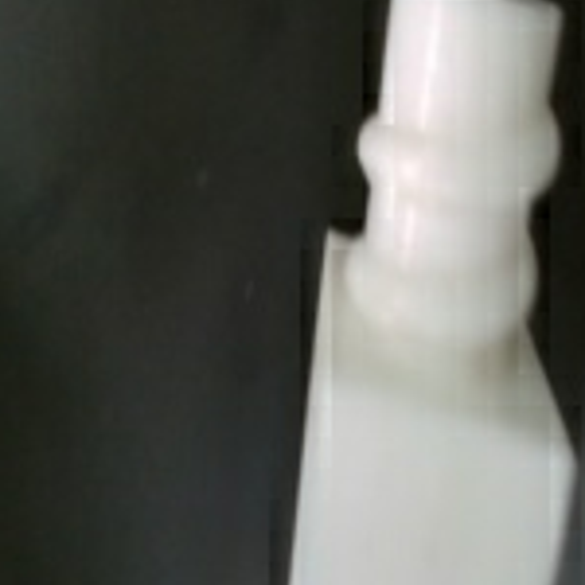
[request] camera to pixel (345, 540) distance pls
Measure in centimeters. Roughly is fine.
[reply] 7 cm
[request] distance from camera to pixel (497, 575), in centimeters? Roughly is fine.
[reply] 7 cm
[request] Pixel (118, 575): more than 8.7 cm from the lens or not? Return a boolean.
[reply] true
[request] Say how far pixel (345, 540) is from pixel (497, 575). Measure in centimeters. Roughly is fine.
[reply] 2 cm
